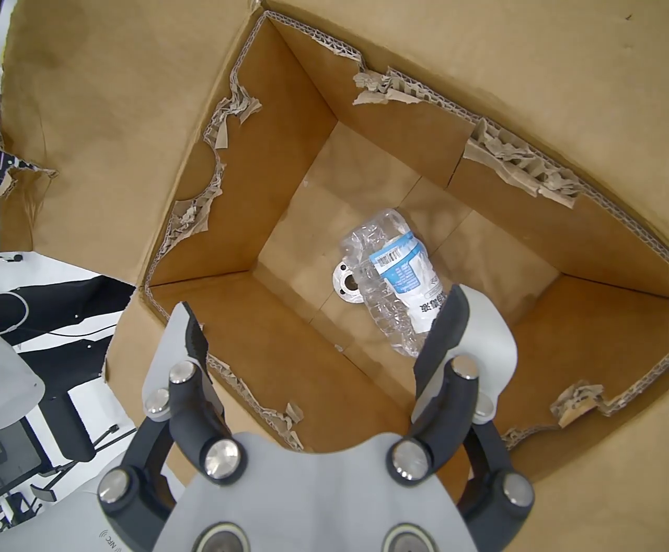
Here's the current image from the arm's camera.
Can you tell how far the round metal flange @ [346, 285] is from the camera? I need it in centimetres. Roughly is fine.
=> About 31 cm
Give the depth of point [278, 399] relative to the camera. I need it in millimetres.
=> About 218 mm
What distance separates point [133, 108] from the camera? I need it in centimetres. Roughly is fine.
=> About 16 cm
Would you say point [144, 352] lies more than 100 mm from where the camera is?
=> Yes
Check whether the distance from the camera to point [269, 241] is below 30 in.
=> Yes
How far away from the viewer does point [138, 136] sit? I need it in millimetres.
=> About 169 mm
